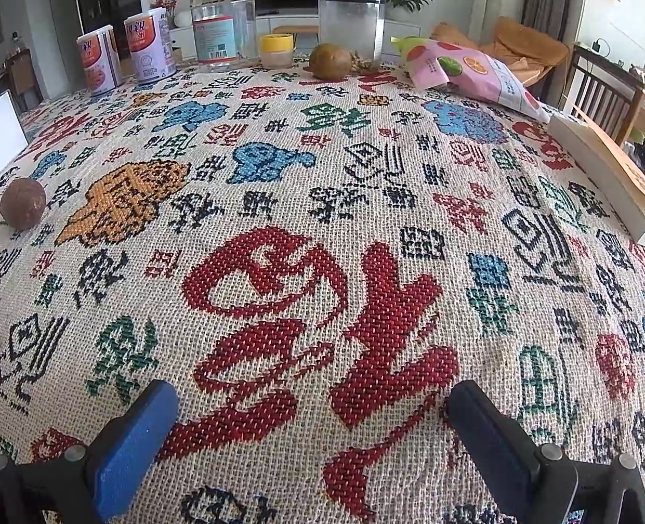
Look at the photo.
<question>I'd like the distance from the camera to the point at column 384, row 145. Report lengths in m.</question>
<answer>0.224</answer>
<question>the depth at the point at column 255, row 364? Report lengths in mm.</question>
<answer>114</answer>
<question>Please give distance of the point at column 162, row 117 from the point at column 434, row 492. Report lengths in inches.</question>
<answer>14.0</answer>
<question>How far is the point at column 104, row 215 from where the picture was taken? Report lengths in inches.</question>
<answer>6.7</answer>
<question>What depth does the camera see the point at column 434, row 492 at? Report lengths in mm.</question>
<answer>83</answer>
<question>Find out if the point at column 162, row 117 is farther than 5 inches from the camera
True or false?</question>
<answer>true</answer>
